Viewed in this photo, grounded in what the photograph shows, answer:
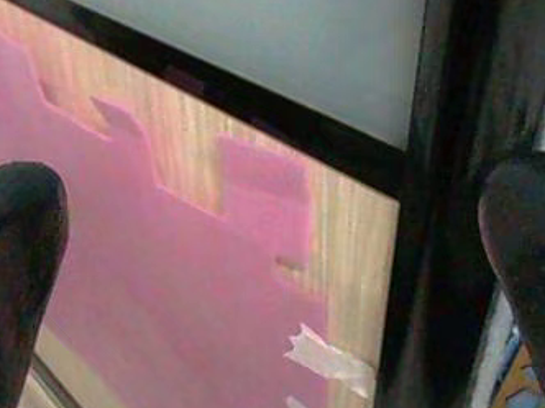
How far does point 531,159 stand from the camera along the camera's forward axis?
0.311 feet

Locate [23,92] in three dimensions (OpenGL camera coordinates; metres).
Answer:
(-0.160, 0.072, -0.418)

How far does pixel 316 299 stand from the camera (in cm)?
28.5

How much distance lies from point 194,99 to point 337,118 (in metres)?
0.080

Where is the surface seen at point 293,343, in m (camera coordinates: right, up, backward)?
(0.009, -0.064, -0.317)

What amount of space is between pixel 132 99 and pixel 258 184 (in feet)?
0.290

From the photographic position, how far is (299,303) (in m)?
0.295

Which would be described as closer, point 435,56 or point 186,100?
point 435,56

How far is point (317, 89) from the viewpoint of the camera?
0.736 ft

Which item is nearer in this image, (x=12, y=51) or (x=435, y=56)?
(x=435, y=56)

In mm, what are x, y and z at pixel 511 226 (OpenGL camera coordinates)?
(32, -3, -92)

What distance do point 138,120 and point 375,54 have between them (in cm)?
16.0

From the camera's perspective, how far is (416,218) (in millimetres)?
209

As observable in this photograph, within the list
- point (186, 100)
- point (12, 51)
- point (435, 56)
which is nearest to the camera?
point (435, 56)

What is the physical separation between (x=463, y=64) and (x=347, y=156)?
0.225 ft

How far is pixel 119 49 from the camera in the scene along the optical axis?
308 mm

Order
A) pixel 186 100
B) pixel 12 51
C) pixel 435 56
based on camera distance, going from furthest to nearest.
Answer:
pixel 12 51, pixel 186 100, pixel 435 56

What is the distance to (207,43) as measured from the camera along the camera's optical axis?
0.861 ft

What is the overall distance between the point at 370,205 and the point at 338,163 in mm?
18

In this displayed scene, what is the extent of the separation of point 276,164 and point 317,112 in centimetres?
3.7

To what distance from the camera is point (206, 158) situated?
0.293 metres

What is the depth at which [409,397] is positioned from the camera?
266 millimetres
